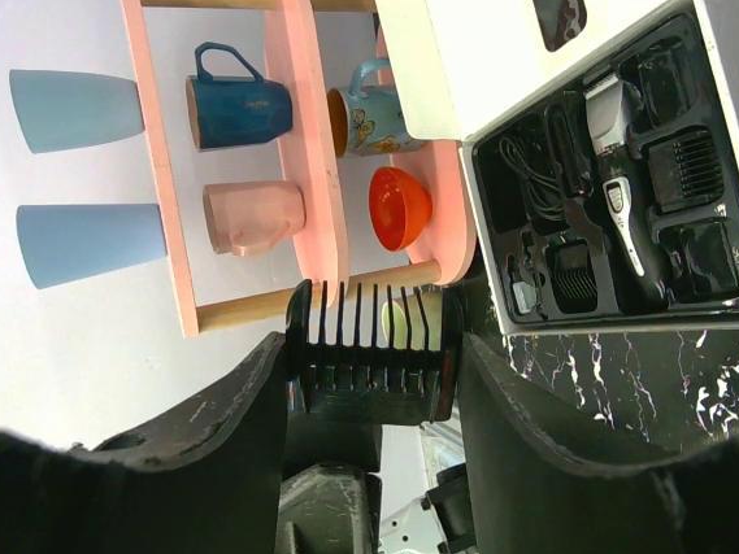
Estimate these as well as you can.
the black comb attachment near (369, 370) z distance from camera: 142 mm
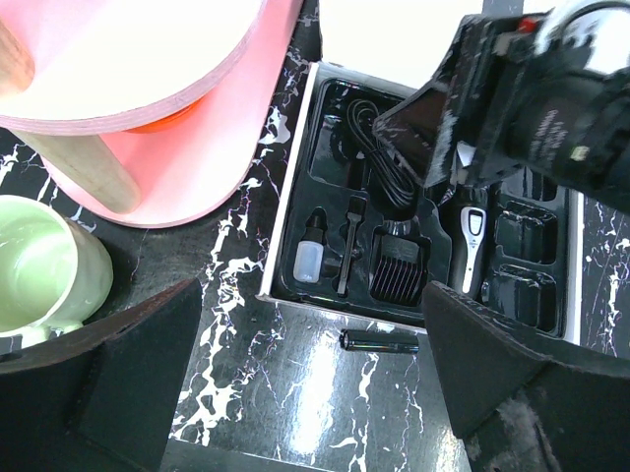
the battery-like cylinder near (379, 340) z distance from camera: 344 mm
